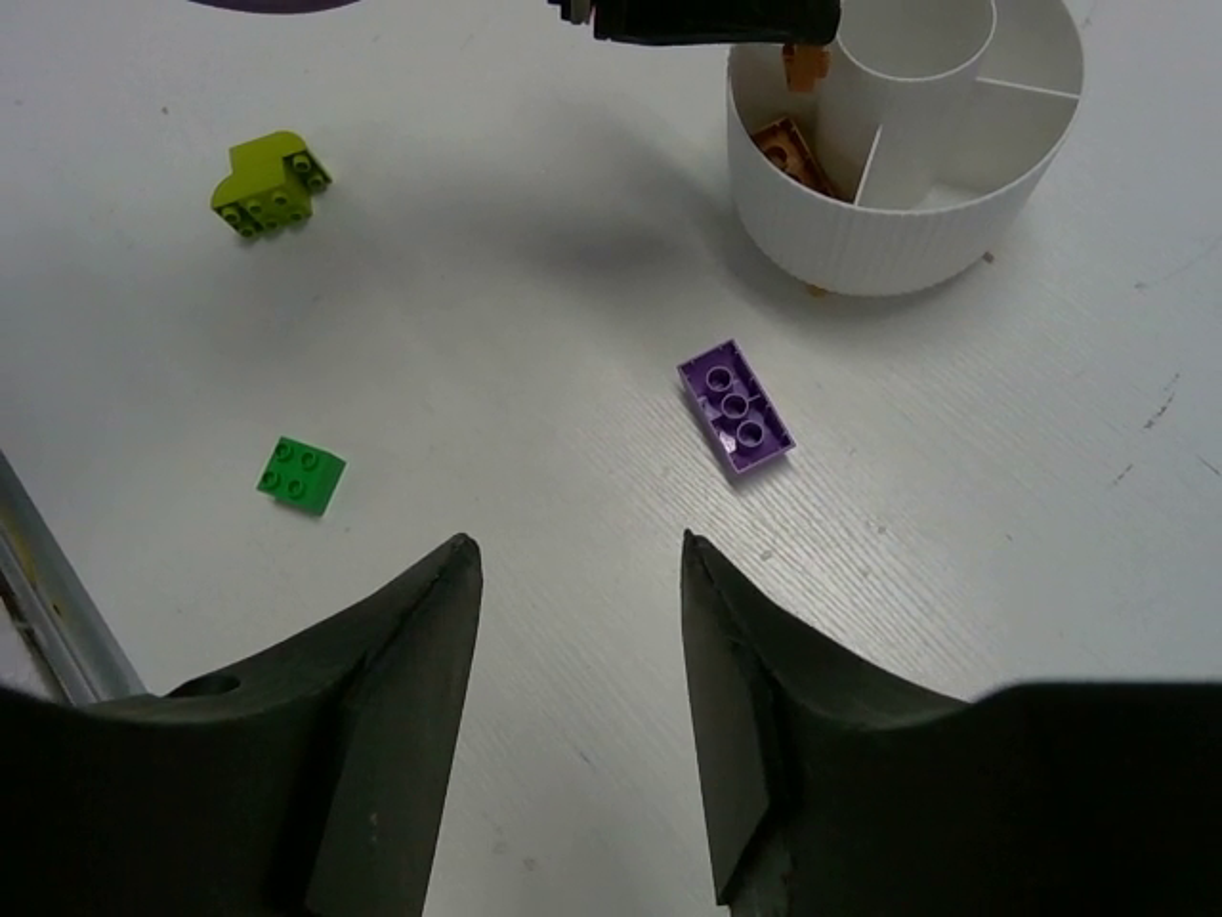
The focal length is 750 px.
Query: How far is the yellow-green lego located at 270,186 from me, looking through this camera? Use centimeters. Number only.
Result: 43.2
Query: Measure longest side of the purple lego located at 745,425. Use centimeters. Number only.
Result: 6.2
Query: Determine the physical width of the yellow-green lego located at 270,186. Use centimeters. Number only.
Result: 6.6
Query: Grasp planning: width of the purple lego located at 745,425? Use centimeters. Number only.
Result: 3.3
Query: Ignore everything else; how wide is the green lego located at 302,472? Use centimeters. Number only.
Result: 3.6
Query: how far between the yellow-green lego located at 270,186 and the green lego located at 302,472
Use centimeters. Number only.
Result: 17.4
